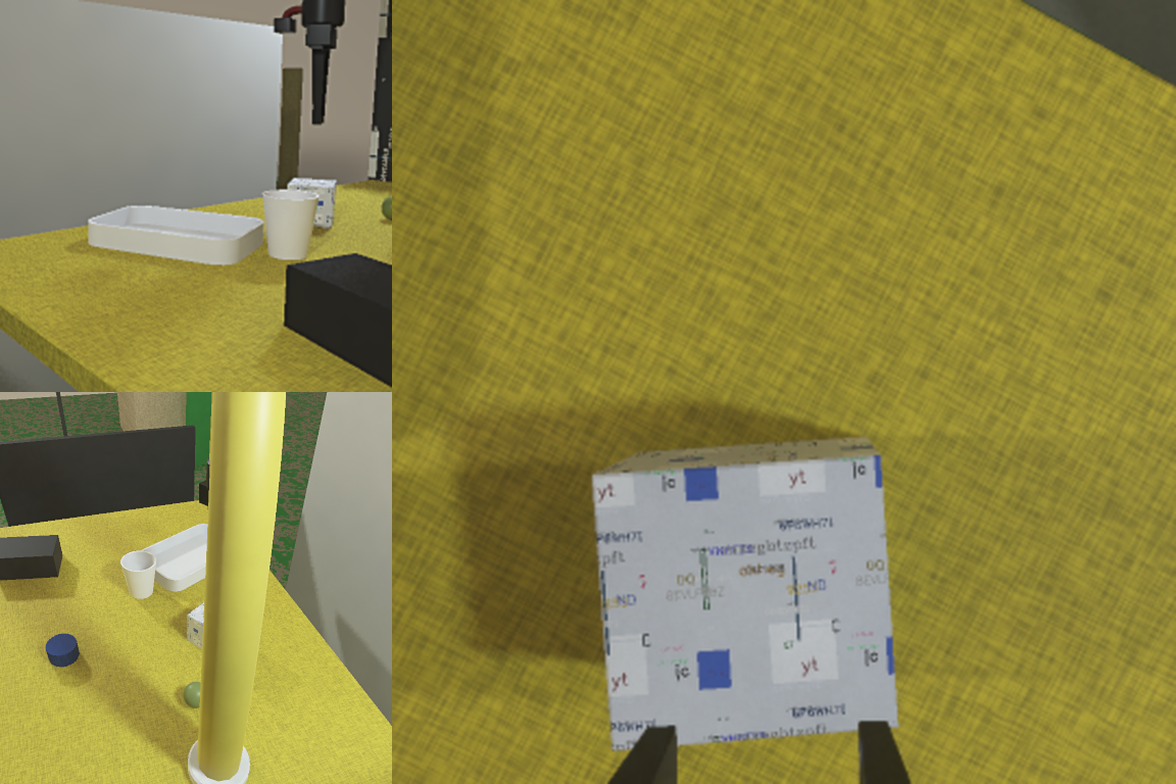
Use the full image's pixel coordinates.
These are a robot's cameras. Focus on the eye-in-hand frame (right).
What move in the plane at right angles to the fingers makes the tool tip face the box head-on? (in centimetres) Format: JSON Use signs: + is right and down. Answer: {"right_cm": -1.2, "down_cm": -0.6}
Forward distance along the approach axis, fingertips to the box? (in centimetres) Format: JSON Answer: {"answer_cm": 9.8}
